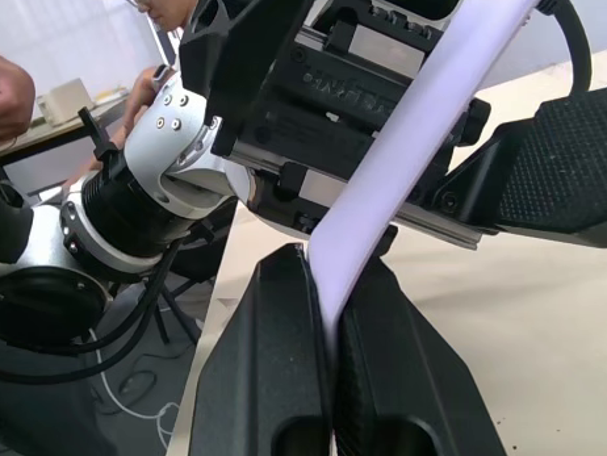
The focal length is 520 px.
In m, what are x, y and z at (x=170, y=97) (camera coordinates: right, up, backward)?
(-0.063, 0.061, -0.239)

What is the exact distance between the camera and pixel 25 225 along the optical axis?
280 millimetres

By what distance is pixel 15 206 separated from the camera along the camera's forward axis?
282mm

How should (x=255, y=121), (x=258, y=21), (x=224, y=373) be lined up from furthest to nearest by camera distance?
(x=255, y=121) > (x=258, y=21) > (x=224, y=373)

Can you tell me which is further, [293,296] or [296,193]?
[296,193]

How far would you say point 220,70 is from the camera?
0.095 metres

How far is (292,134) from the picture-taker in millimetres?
116

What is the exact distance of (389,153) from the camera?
0.250 ft

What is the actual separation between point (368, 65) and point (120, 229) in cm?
18.7

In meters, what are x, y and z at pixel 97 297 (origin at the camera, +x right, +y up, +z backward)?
(-0.121, -0.041, -0.298)

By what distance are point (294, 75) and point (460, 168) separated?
0.044m

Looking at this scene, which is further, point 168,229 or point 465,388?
point 168,229

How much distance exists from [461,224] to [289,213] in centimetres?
4.0

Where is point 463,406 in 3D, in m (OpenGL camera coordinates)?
(0.019, -0.021, -0.064)

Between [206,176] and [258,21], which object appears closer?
[258,21]

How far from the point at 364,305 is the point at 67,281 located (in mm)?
252

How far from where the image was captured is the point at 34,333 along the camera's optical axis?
0.288 metres

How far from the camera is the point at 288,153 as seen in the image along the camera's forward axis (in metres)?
0.117

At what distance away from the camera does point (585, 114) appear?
0.092 m

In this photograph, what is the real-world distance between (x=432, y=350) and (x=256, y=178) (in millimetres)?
69

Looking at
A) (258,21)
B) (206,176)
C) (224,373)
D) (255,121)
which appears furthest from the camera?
(206,176)

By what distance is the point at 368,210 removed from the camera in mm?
74
